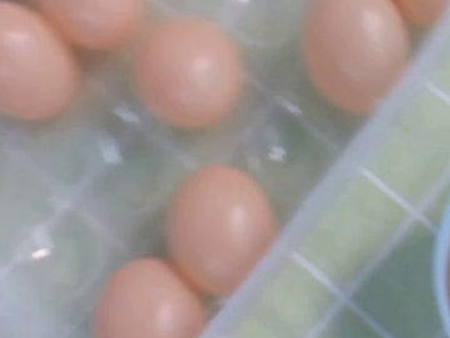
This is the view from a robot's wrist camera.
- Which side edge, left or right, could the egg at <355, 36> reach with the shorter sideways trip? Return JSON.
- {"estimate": "right"}
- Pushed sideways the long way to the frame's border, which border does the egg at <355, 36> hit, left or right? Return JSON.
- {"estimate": "left"}
